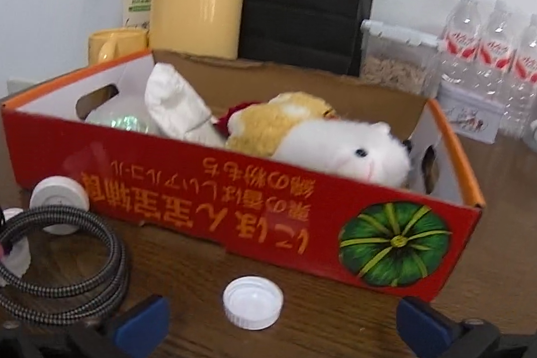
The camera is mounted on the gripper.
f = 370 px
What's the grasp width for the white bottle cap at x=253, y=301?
3.1cm
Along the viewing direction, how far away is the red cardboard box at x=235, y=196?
19.6cm
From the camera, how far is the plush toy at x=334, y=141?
20.9cm
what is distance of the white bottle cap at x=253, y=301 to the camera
18.3cm
